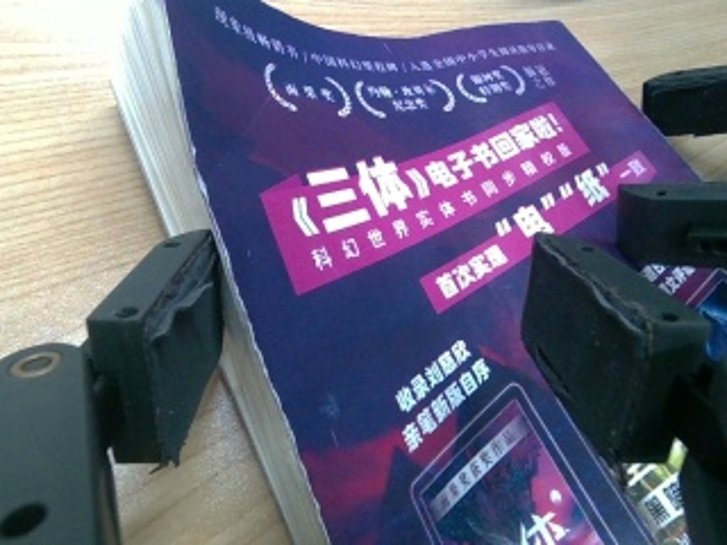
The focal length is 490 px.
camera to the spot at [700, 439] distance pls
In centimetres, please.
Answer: It's 6.7 centimetres away.
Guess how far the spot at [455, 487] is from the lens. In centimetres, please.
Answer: About 10.4 centimetres.
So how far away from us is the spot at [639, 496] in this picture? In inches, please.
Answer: 4.6 inches or so.
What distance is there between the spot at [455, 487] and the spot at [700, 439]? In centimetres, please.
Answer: My estimate is 5.0 centimetres.
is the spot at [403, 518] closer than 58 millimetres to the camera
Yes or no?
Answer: no
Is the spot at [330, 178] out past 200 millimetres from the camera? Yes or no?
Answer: no
